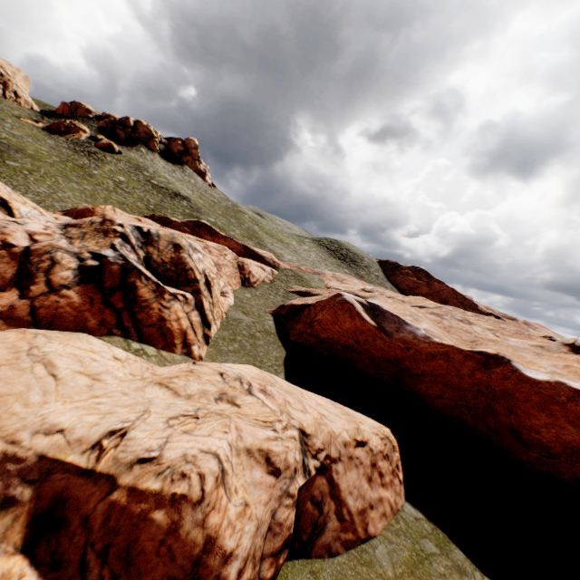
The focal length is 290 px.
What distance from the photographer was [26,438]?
784cm

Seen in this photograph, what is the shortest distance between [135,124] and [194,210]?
29.4 meters

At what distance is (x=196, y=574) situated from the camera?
22.6 feet

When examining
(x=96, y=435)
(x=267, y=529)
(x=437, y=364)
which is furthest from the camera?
(x=437, y=364)

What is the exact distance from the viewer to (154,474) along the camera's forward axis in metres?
7.57

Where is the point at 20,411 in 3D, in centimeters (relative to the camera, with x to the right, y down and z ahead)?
(-797, 360, 857)

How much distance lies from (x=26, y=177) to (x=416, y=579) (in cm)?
4298

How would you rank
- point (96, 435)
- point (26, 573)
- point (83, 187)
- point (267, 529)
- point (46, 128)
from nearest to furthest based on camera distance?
point (26, 573), point (96, 435), point (267, 529), point (83, 187), point (46, 128)

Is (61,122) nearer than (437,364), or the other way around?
(437,364)

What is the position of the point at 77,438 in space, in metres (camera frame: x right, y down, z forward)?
(-5.93, 4.14, 8.09)

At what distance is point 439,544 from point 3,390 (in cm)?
1792

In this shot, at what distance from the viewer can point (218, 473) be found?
8.07 meters

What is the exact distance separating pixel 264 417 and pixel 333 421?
12.7 feet

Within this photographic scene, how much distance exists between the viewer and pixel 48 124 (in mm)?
50281

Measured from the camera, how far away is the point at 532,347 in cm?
2817

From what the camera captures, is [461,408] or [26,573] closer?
[26,573]

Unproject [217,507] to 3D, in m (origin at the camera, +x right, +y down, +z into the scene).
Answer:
(-1.92, 5.75, 7.65)

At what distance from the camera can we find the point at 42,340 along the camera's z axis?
11406mm

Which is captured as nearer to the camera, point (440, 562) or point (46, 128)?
point (440, 562)

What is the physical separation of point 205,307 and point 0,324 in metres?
9.82

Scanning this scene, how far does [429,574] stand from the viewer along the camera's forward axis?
1155cm

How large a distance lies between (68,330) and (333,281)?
36.2 m

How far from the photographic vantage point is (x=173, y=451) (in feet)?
26.9
